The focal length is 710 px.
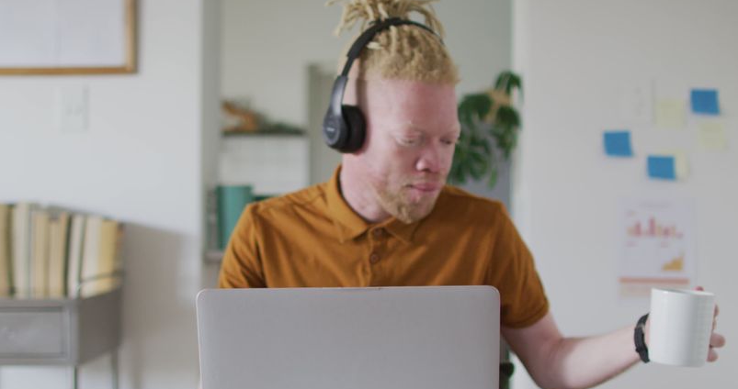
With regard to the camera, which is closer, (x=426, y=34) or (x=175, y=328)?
(x=426, y=34)

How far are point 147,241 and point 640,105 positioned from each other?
1.72 metres

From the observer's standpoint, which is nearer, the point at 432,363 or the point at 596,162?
the point at 432,363

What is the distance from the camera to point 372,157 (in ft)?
4.28

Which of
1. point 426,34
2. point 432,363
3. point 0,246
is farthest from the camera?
point 0,246

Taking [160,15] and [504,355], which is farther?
[160,15]

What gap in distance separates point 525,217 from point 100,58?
154cm

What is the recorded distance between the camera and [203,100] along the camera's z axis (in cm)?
246

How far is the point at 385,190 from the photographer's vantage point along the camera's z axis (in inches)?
51.3

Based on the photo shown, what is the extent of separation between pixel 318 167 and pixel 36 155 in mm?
3158

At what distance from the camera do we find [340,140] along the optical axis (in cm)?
130

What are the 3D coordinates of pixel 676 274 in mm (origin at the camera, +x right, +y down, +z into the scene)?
(1035, 270, 2379)

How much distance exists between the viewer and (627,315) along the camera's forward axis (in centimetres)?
239

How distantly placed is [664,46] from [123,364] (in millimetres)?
2120

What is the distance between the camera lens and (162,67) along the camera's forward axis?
7.91 ft

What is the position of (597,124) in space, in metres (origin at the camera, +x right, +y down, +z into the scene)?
(0.77, -0.24, 2.41)

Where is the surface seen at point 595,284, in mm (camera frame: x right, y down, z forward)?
(764, 306, 2395)

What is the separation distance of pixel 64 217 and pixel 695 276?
2.07m

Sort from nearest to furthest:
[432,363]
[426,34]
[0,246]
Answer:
[432,363] → [426,34] → [0,246]

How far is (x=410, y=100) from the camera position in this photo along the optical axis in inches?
49.4

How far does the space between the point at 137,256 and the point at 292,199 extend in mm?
1175

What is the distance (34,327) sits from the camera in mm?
2047

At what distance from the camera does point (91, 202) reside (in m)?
2.41
